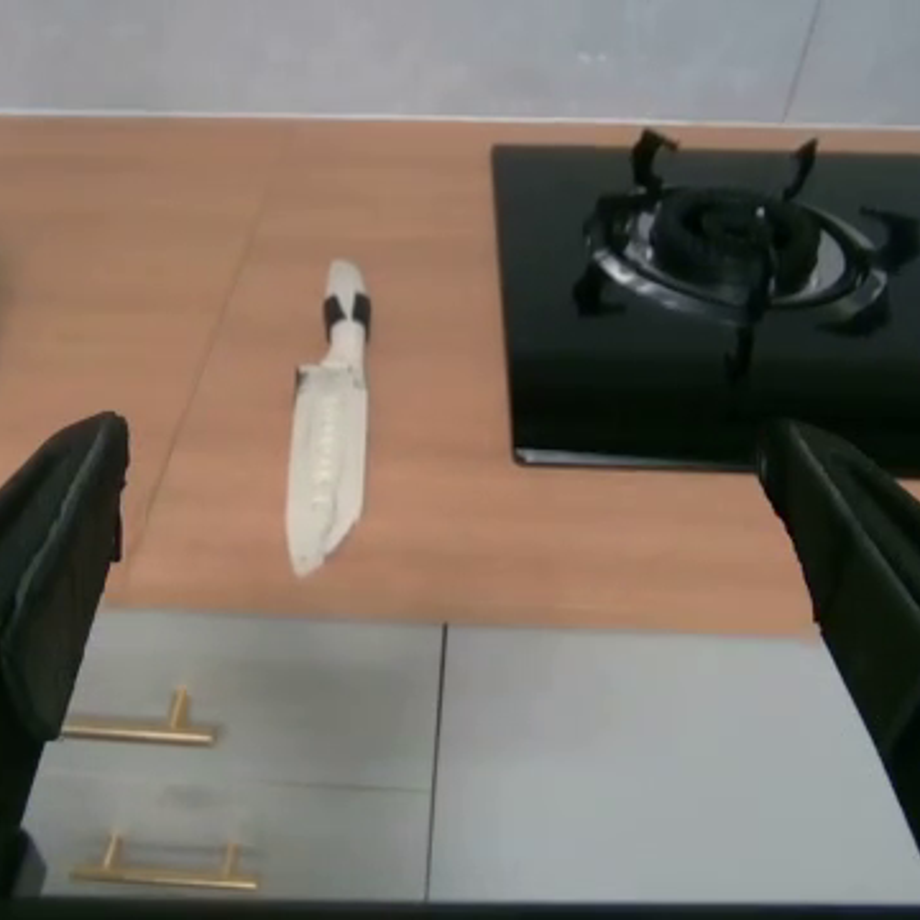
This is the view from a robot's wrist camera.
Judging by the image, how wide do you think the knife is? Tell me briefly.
3.9 cm wide.

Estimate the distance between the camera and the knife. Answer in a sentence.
That's 48.1 cm.

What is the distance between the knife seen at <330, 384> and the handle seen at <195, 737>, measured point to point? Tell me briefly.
About 25.2 cm, straight-line.

